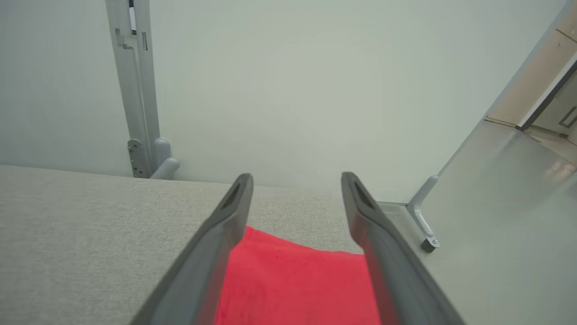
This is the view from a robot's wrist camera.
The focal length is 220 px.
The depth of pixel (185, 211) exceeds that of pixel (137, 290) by 0.09 m.
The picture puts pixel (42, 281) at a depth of 0.18 m.
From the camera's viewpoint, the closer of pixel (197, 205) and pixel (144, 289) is pixel (144, 289).
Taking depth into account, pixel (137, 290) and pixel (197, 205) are 0.12 m apart.
